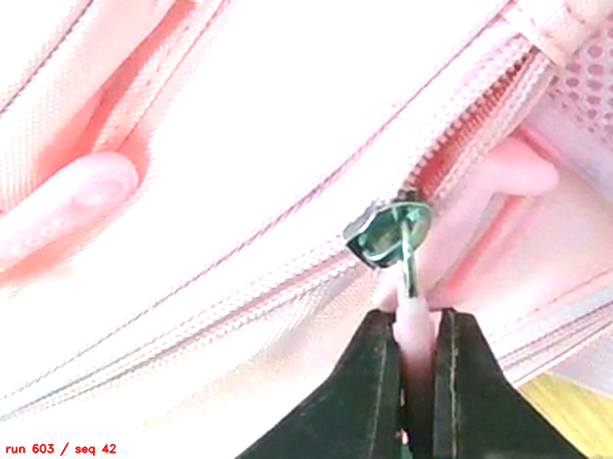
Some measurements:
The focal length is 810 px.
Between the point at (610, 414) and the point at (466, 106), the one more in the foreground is the point at (466, 106).
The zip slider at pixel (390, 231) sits 115 mm from the camera.
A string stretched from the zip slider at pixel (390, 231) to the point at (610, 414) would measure 192 mm.
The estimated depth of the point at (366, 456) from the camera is 79 mm.
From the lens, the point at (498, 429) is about 85 mm away.
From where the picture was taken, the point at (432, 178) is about 118 mm away.
